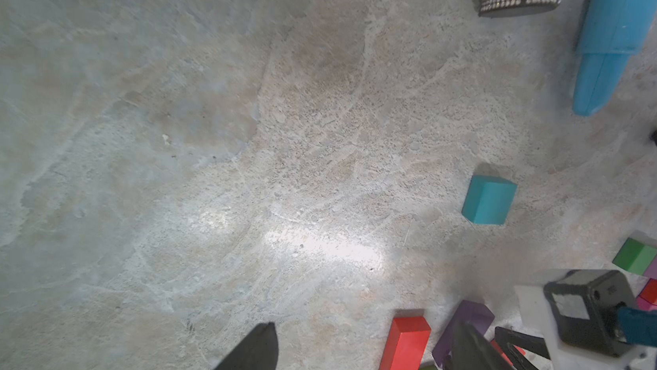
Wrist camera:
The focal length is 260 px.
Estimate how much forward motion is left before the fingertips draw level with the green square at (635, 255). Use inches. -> 5.6 inches
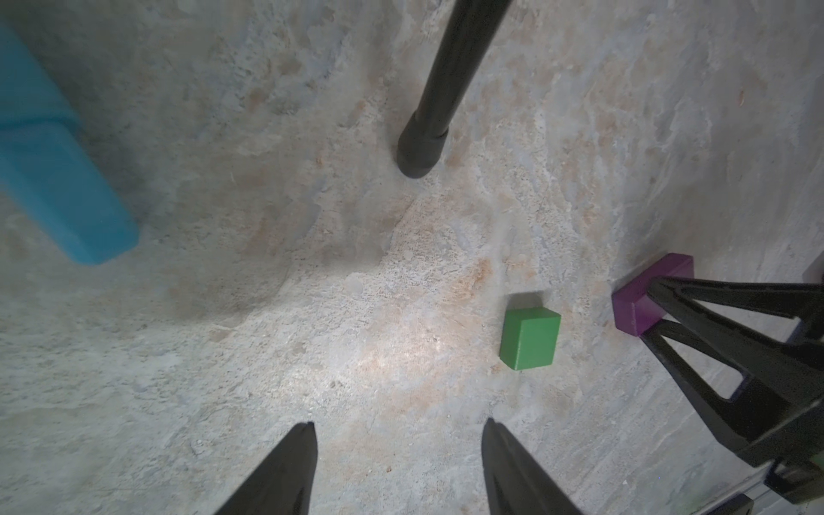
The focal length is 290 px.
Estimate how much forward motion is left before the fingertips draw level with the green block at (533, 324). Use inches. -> 2.7 inches
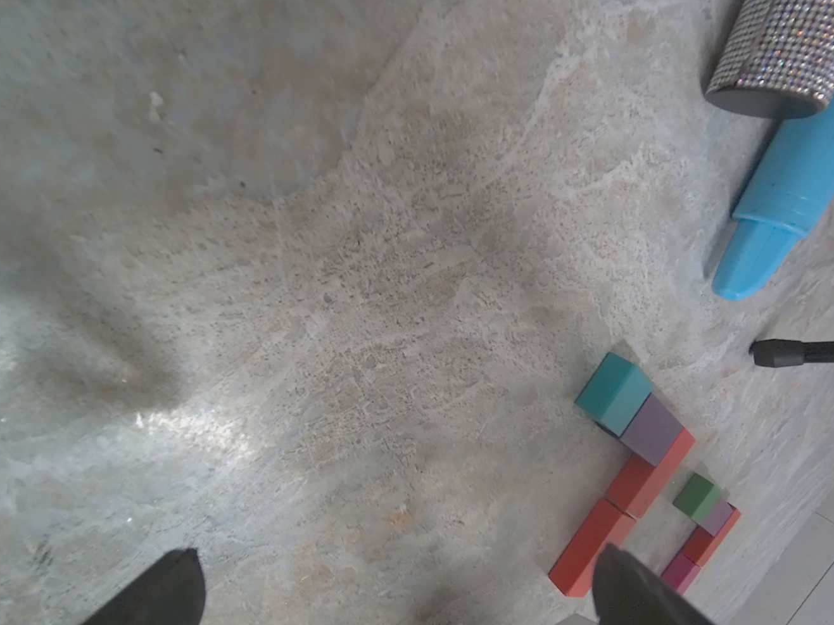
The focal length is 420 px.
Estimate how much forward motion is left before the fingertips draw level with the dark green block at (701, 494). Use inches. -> 6.7 inches
